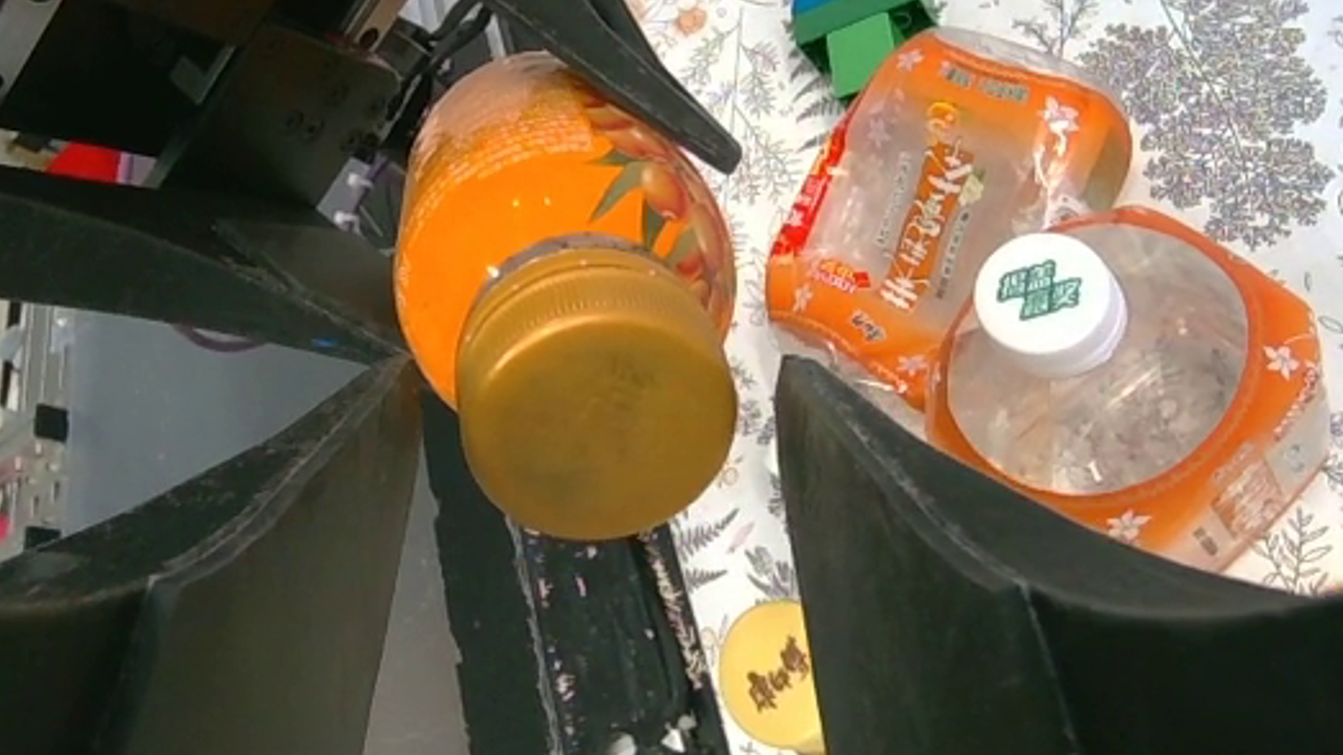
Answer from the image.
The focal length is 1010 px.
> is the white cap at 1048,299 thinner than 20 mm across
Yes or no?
No.
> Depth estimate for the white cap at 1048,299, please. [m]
0.222 m or so.
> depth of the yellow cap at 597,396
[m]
Its depth is about 0.138 m.
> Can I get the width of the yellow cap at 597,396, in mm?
Somewhere near 38 mm.
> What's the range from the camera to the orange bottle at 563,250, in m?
The depth is 0.155 m.
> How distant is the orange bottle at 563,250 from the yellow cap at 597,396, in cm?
Looks like 2.7 cm.
